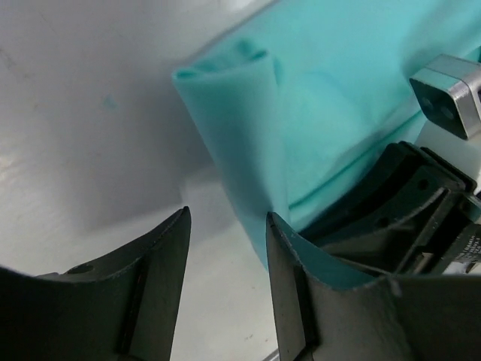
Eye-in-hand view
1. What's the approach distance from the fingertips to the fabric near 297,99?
The fabric near 297,99 is 5.4 cm ahead.
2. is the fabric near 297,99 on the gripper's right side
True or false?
True.
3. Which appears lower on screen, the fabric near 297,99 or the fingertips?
In the camera image, the fingertips appear lower than the fabric near 297,99.
